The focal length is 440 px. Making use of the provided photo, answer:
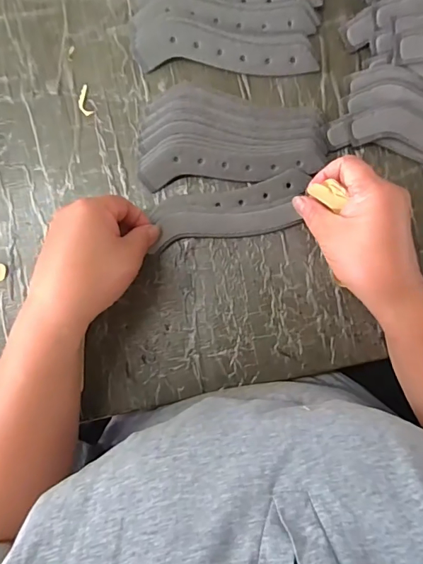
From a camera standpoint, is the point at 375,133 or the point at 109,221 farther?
the point at 375,133

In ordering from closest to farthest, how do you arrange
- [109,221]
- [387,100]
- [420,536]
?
1. [420,536]
2. [109,221]
3. [387,100]

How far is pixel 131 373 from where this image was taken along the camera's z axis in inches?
15.83

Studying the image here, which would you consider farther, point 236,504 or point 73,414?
point 73,414

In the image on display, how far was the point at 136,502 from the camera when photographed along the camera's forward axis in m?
0.255

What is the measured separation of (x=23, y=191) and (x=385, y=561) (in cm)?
38.7

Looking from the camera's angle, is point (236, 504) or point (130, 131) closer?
point (236, 504)

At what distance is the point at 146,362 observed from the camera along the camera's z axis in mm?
402

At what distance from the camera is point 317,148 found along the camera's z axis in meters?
0.387

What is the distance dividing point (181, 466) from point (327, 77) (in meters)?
0.345

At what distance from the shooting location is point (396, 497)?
24.1 cm

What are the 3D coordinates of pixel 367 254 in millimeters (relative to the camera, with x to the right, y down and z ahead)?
(116, -21, 330)

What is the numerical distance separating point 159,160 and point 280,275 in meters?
0.147

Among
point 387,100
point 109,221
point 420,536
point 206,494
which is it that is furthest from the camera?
point 387,100

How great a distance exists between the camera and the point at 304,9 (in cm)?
38.7

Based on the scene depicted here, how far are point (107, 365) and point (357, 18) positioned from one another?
37.8 centimetres

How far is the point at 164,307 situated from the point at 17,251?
5.67 inches

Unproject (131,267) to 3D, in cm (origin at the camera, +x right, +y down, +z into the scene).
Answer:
(-6.2, -1.1, 34.5)

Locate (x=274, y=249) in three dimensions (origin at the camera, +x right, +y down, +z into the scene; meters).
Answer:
(0.057, -0.029, 0.399)

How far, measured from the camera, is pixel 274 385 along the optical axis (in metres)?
0.392

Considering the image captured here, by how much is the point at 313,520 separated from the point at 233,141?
0.294 meters

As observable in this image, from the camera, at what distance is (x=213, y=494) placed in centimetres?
25.1

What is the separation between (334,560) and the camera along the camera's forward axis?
0.214 meters
